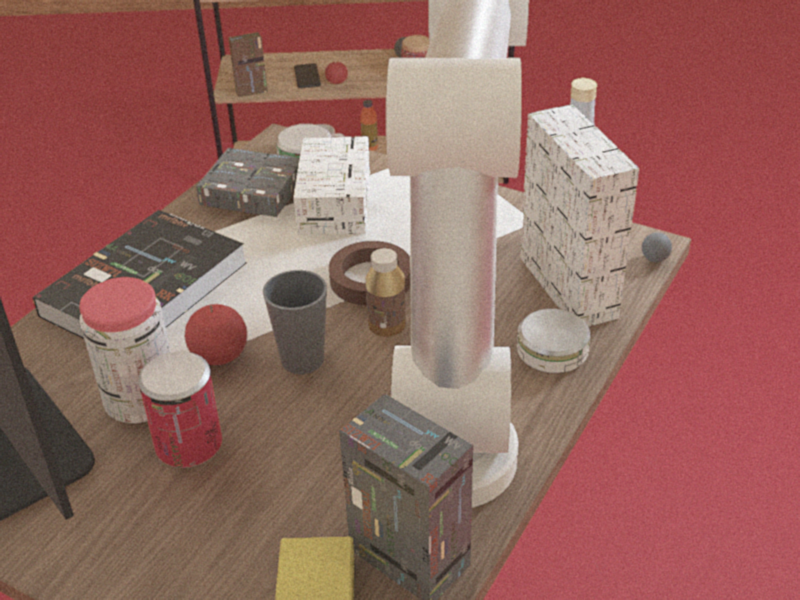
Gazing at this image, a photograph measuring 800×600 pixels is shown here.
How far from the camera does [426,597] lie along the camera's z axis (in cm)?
100.2

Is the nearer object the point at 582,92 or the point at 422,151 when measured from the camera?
the point at 422,151

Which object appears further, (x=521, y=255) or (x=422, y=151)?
(x=521, y=255)

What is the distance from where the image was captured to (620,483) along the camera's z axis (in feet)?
7.551

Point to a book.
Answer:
[154, 259]

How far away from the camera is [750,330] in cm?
268.2

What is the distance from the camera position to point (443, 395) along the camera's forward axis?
3.406ft

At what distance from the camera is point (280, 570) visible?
3.274 feet

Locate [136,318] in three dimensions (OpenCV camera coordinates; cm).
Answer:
(-27.8, 2.0, 111.9)

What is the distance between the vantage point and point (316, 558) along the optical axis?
100.8cm

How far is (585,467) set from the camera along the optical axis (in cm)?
234.0

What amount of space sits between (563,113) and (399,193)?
34.3 cm

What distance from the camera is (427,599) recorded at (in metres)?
1.002

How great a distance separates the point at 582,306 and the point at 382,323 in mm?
244

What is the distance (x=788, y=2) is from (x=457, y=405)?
3732mm

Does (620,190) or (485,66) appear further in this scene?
(620,190)

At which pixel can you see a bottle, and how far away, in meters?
[385, 295], 1.271 meters

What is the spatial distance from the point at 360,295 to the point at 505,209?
292 millimetres

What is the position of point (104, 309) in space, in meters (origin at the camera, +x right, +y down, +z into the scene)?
(-0.314, 0.010, 1.127)
